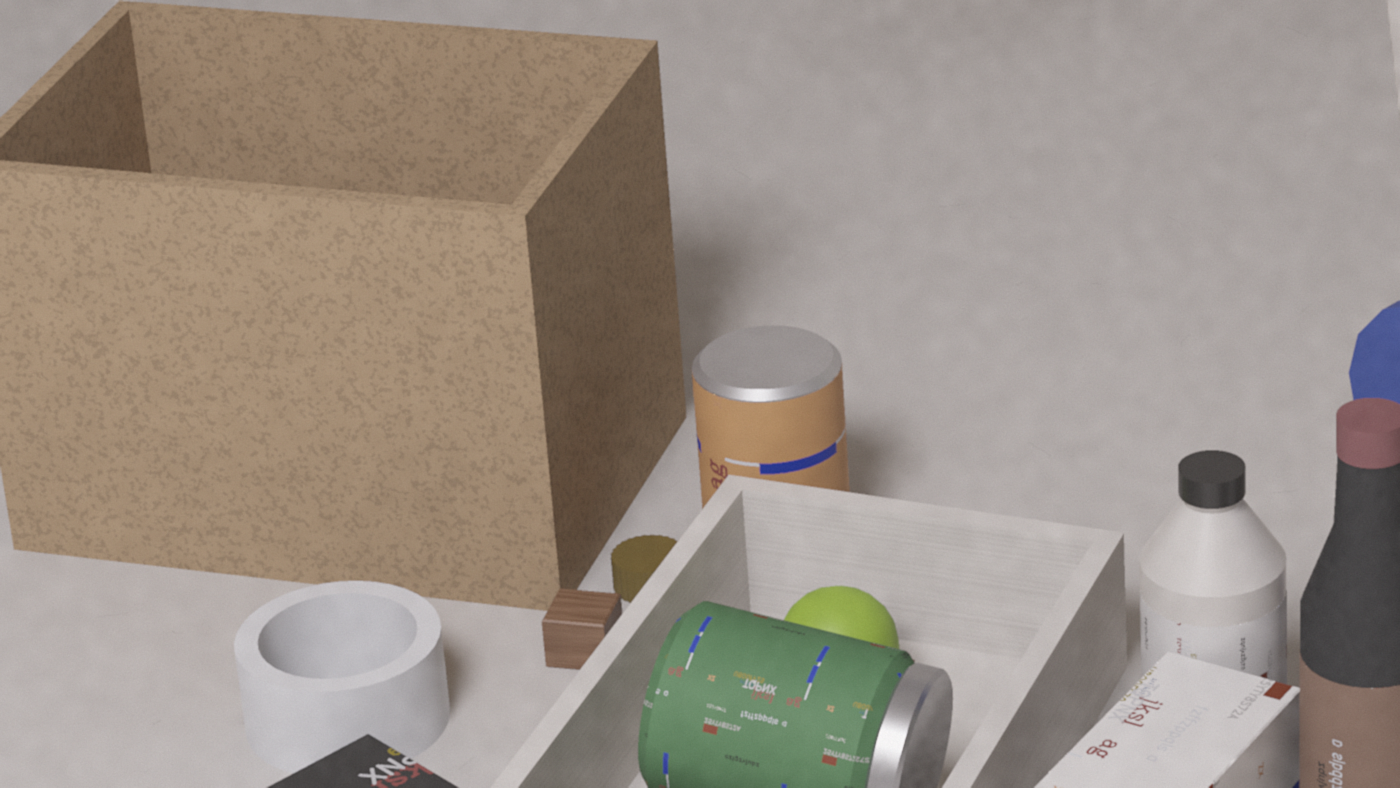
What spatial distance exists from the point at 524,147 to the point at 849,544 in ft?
1.004

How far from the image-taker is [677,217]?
8.462 ft

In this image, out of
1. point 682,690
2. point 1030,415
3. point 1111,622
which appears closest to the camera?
point 682,690

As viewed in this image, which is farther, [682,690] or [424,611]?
[424,611]

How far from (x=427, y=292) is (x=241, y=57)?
0.259 metres

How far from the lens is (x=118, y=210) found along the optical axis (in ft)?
7.126

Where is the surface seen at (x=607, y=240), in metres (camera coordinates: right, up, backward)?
(-0.046, 0.076, -2.220)

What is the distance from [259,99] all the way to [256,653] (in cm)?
36.9

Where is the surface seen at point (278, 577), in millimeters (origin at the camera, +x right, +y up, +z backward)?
(-213, -93, -2252)

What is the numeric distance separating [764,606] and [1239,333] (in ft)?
1.228

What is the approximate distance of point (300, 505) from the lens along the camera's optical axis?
2.225 m

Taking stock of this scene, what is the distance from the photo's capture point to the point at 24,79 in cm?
280.8

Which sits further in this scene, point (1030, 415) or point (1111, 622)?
point (1030, 415)

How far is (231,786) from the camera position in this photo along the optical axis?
2.091 metres

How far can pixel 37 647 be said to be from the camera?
221.1 centimetres

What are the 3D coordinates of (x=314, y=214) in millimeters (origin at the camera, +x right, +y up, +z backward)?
(-185, 86, -2137)

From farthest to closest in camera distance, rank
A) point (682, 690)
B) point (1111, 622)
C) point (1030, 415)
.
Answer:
1. point (1030, 415)
2. point (1111, 622)
3. point (682, 690)

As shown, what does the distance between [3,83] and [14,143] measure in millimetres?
586

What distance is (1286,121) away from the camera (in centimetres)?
263.7

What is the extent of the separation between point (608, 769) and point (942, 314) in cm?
50.1

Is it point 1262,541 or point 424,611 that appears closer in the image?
point 1262,541

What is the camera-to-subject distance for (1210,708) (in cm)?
195.4

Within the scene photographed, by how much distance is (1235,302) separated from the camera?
96.24 inches
